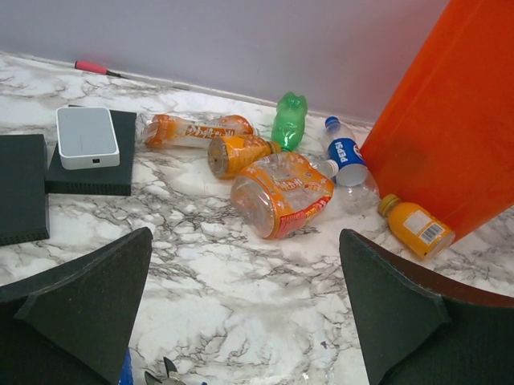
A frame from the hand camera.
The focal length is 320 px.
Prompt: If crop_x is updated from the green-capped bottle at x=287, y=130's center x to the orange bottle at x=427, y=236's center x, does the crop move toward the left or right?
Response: right

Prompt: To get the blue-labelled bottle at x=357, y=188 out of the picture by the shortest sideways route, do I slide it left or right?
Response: right

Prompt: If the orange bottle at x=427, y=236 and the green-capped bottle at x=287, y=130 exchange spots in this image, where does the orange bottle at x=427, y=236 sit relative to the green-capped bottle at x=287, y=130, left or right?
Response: left

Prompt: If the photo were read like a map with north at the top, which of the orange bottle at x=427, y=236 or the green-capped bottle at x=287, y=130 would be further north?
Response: the green-capped bottle

